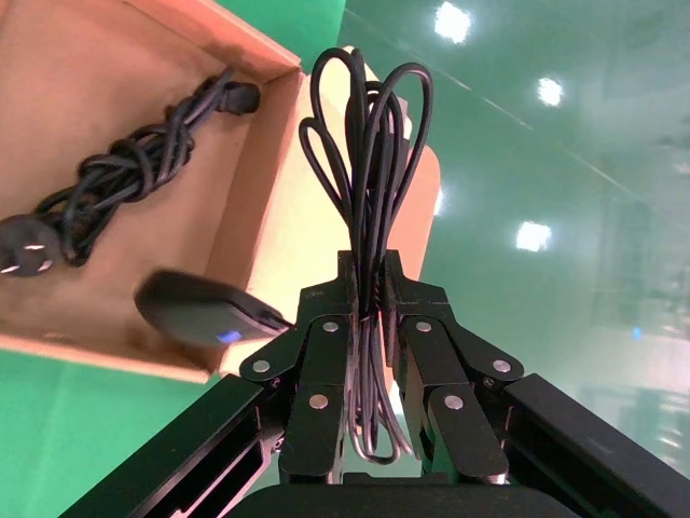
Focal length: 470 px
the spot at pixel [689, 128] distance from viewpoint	146.3 cm
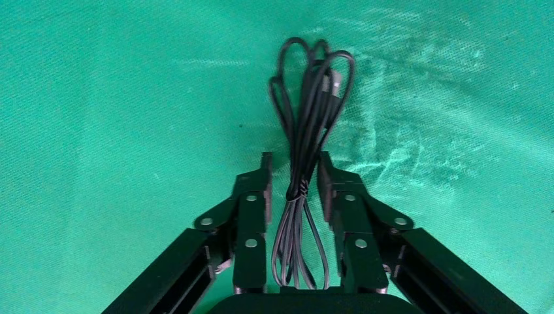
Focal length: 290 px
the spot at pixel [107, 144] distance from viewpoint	15.7 cm
